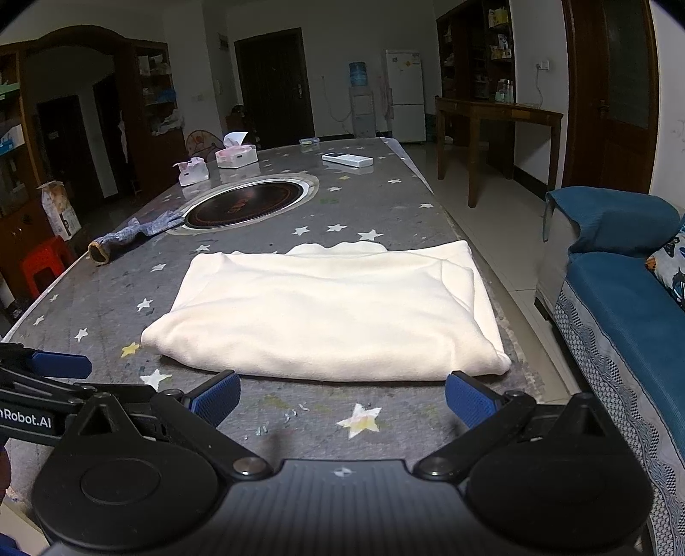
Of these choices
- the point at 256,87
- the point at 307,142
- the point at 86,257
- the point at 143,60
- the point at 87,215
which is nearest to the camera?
the point at 86,257

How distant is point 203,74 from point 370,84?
2.432 meters

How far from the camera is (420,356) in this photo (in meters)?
0.195

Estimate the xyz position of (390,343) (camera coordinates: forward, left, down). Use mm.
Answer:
(204, -31, 30)

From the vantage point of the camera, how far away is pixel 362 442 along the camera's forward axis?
17.4 centimetres

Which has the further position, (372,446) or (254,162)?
(254,162)

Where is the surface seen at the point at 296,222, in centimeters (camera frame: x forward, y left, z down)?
(44.9, 6.7, -10.7)

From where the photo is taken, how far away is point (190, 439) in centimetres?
6.3

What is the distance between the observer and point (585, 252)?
831 millimetres

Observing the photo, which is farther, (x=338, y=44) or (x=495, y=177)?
(x=338, y=44)

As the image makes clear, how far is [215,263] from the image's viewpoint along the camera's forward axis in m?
0.295

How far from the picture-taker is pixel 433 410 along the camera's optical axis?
0.185m

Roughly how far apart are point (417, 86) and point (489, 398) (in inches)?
189.06

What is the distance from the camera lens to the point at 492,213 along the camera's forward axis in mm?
2066

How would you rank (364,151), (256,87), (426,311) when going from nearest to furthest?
(426,311) → (364,151) → (256,87)

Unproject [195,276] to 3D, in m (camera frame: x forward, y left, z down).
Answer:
(0.281, 0.140, -0.019)

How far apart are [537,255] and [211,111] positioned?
4131 mm

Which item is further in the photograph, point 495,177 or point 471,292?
point 495,177

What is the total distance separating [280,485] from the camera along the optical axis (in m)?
0.050

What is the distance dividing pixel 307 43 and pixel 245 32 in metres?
1.007

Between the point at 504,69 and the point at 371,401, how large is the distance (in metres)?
3.548

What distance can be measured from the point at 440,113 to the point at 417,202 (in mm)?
2455

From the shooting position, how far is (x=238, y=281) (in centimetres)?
27.5
